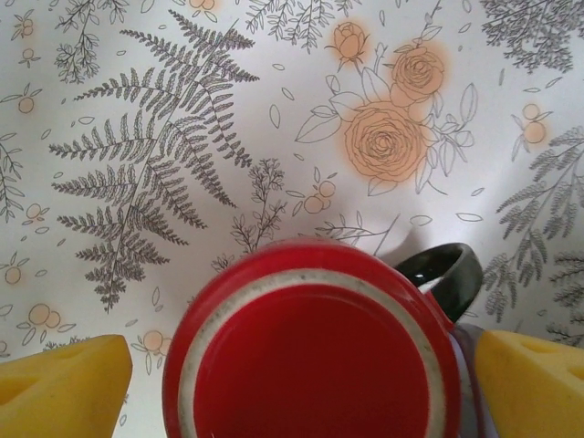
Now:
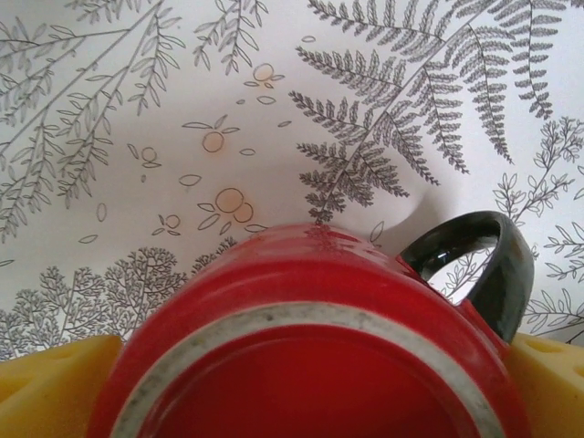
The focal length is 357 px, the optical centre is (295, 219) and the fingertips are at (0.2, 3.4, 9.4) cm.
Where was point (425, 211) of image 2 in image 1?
[186, 267]
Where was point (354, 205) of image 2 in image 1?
[132, 283]
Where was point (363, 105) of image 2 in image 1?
[113, 207]
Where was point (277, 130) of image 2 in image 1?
[58, 249]
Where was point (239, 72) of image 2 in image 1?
[15, 217]
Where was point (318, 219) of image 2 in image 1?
[109, 303]
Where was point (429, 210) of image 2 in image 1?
[188, 266]
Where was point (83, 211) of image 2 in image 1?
out of view
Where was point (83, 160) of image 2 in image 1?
out of view
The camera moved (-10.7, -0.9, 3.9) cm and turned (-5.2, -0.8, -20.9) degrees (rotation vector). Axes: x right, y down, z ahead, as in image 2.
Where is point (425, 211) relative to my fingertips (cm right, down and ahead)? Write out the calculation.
Same point in image 1: (186, 267)
Lens distortion: small
With the camera's turn undone = (186, 267) rotated by (5.2, 0.8, 20.9) degrees = (188, 194)
Shift in x = 188 - 425 = -237 px
Pixels from centre = 188 - 295 = -107 px
Depth = (focal length * move right - pixels from centre * move ahead) / shift = (357 * (-10.7) - (-107) * 3.9) / (-237) = (-3819.9 - (-417.3)) / (-237) = -3402.6 / (-237) = 14.4 cm
Right of the camera = (x - centre x) * depth / focal length = (425 - 295) * 14.4 / 357 = 5.2 cm
Down from the camera = (y - centre y) * depth / focal length = (211 - 219) * 14.4 / 357 = -0.3 cm
From the fingertips = (right, down, depth) - fingertips = (5.2, -0.3, 14.4) - (0.2, 3.4, 9.4) = (5.0, -3.7, 5.0) cm
Between the fingers? no
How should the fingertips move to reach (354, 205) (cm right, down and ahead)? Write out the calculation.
Same point in image 1: (132, 283)
Lens distortion: small
With the camera's turn undone = (132, 283) rotated by (5.2, 0.8, 20.9) degrees = (132, 190)
Shift in x = 132 - 354 = -222 px
Pixels from centre = 132 - 295 = -163 px
Depth = (focal length * move right - pixels from centre * move ahead) / shift = (357 * (-10.7) - (-163) * 3.9) / (-222) = (-3819.9 - (-635.7)) / (-222) = -3184.2 / (-222) = 14.3 cm
Right of the camera = (x - centre x) * depth / focal length = (354 - 295) * 14.3 / 357 = 2.4 cm
Down from the camera = (y - centre y) * depth / focal length = (205 - 219) * 14.3 / 357 = -0.6 cm
From the fingertips = (right, down, depth) - fingertips = (2.4, -0.6, 14.3) - (0.2, 3.4, 9.4) = (2.2, -4.0, 4.9) cm
Between the fingers? no
